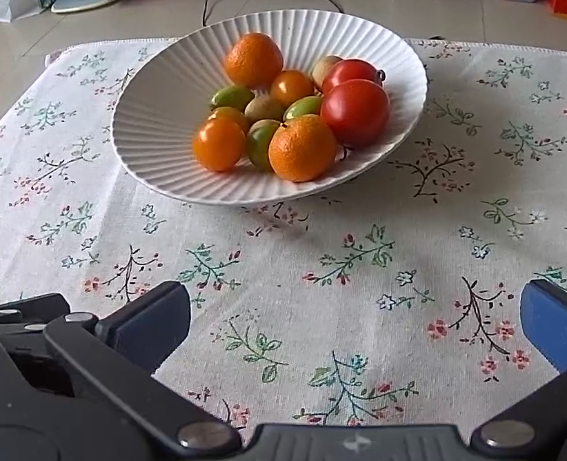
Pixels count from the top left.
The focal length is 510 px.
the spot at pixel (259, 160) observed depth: 11.6 inches.
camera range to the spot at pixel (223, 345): 10.2 inches.
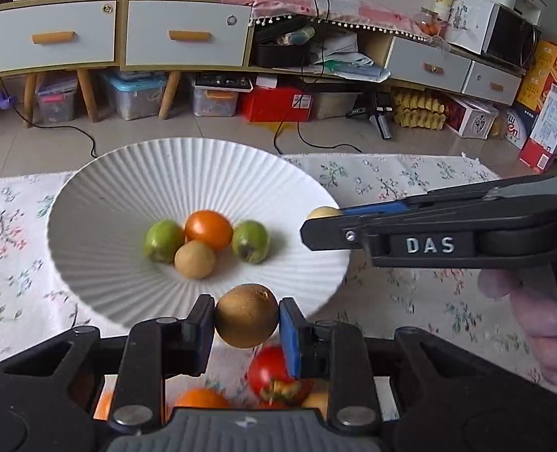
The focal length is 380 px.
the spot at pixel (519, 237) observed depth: 4.2 inches.
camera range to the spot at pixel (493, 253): 4.6 inches.
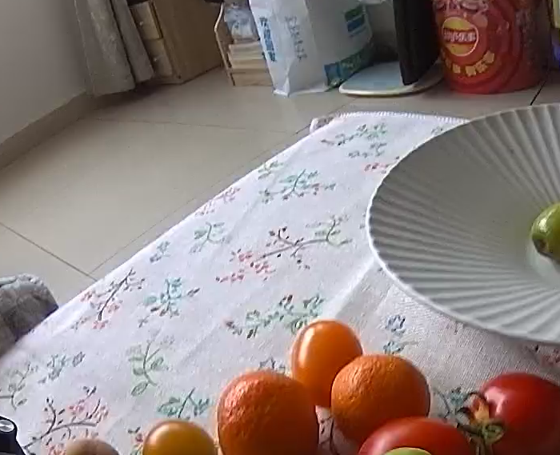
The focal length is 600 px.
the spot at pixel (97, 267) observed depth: 45.9 inches.
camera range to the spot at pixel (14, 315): 15.3 inches.
